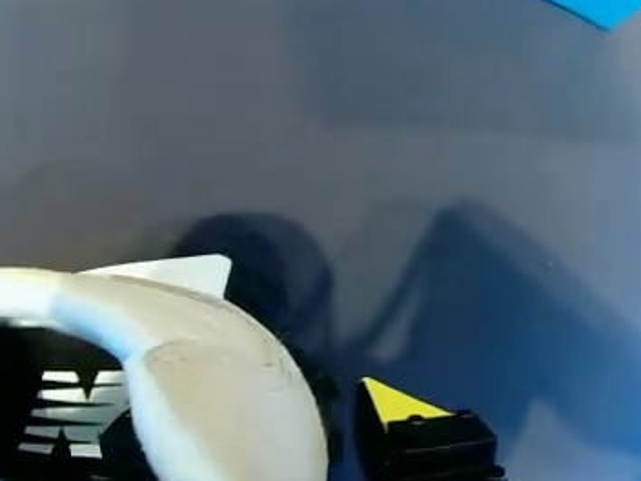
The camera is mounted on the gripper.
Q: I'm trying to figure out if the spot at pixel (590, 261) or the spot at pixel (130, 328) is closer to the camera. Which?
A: The spot at pixel (130, 328)
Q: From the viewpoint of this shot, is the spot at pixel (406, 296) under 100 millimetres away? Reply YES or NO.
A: NO
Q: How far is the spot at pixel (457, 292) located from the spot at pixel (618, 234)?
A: 177 millimetres
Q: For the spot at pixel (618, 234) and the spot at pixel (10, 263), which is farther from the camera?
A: The spot at pixel (618, 234)
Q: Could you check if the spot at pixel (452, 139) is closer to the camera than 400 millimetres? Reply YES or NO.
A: YES
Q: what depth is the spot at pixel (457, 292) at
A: 182 millimetres
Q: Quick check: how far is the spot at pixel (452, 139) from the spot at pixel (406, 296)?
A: 88 millimetres
